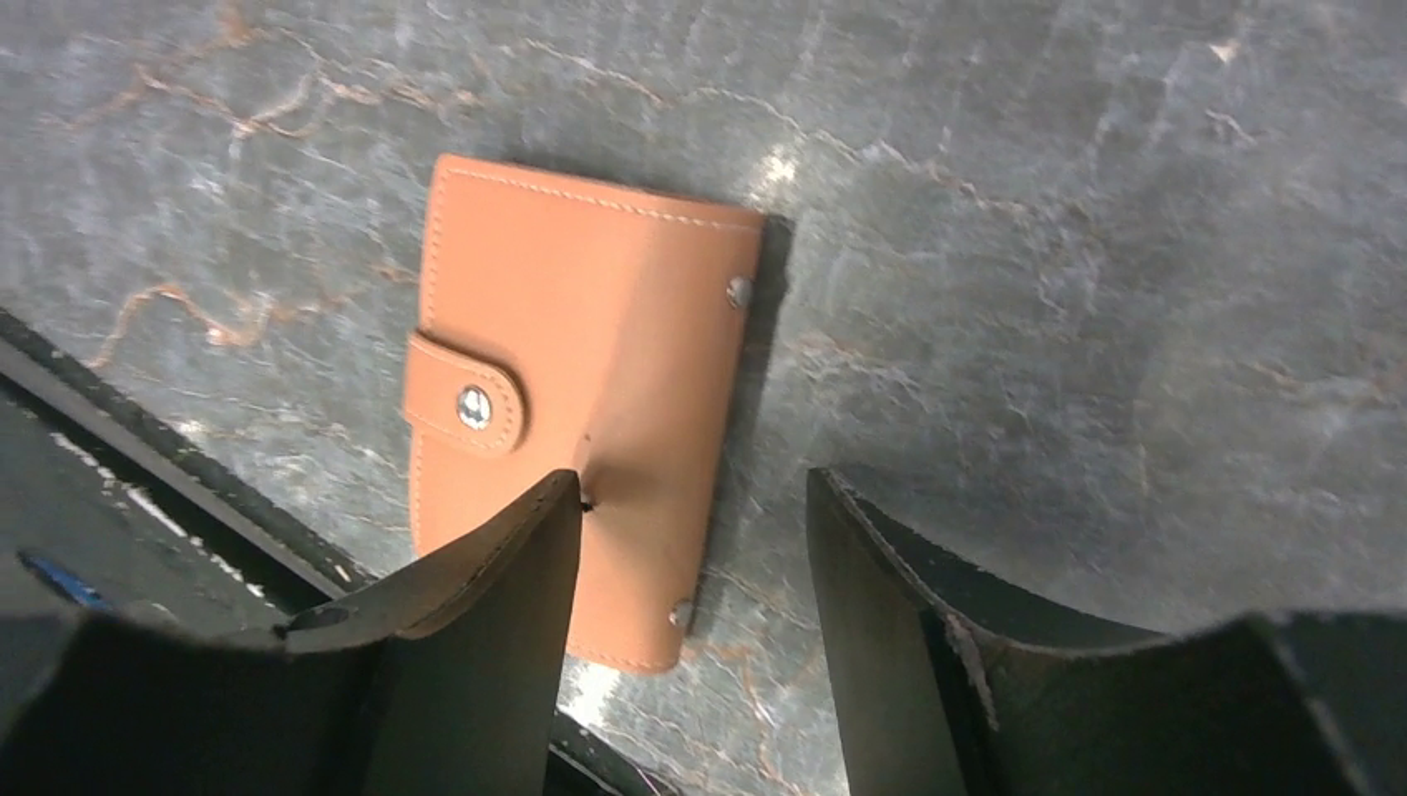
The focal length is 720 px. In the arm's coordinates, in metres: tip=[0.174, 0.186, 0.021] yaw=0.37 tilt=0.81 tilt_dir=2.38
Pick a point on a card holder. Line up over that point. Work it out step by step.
Card holder: at (583, 272)
Where the gripper would land: (697, 481)
Gap right in the picture ≈ -0.022 m
Gap up in the picture ≈ 0.044 m
Picture right, in the arm's axes = (cos(yaw), sin(yaw)) = (cos(0.37), sin(0.37)) = (0.932, 0.362)
Picture up, in the arm's axes = (-sin(yaw), cos(yaw)) = (-0.362, 0.932)
Move = gap right × picture right + gap up × picture up = -0.022 × (0.932, 0.362) + 0.044 × (-0.362, 0.932) = (-0.036, 0.033) m
New position = tip + move = (0.174, 0.186) + (-0.036, 0.033) = (0.138, 0.219) m
Distance to move = √((-0.036)² + 0.033²) = 0.049 m
Lined up already (within 0.02 m)? 0.049 ≥ 0.02, so no
